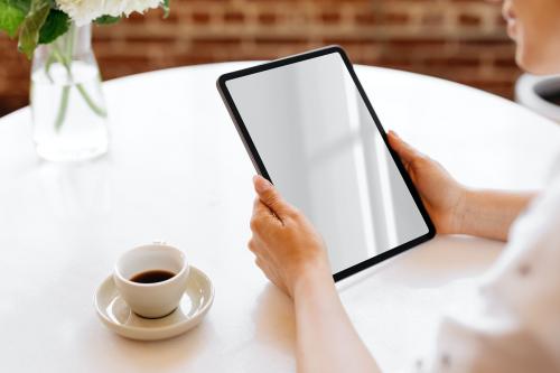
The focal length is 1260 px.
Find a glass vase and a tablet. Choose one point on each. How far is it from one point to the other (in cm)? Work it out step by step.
Glass vase: pixel (68, 99), depth: about 159.5 cm
Tablet: pixel (327, 156), depth: about 144.2 cm
Difference across the image: about 33.1 cm
Depth difference = 159.5 - 144.2 = 15.3 cm
Straight-line distance = sqrt(difference across the image^2 + depth difference^2) = sqrt(33.1^2 + 15.3^2) = 36.5 cm
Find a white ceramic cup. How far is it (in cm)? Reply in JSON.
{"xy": [156, 290], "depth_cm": 128.5}
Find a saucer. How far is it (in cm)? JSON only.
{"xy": [157, 326], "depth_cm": 130.4}
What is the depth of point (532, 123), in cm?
175.0
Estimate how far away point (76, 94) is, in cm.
159.9
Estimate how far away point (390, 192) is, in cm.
146.0
